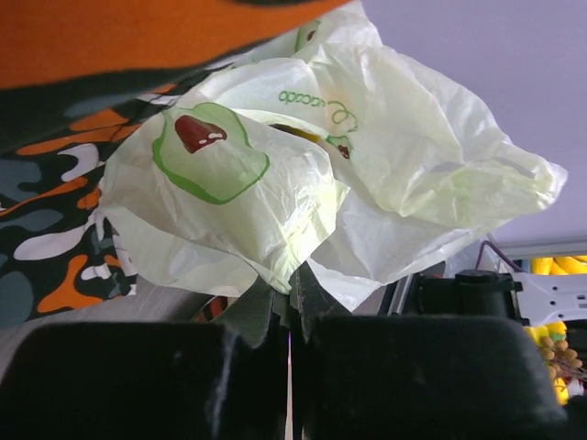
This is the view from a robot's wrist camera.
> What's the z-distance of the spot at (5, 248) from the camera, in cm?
20.4 centimeters
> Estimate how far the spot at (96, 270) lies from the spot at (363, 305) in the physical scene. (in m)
0.347 meters
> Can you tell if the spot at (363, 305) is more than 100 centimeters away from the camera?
no
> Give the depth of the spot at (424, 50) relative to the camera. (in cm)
59.5 centimeters
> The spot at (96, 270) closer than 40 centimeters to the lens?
yes
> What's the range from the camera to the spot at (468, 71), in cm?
59.2 centimeters
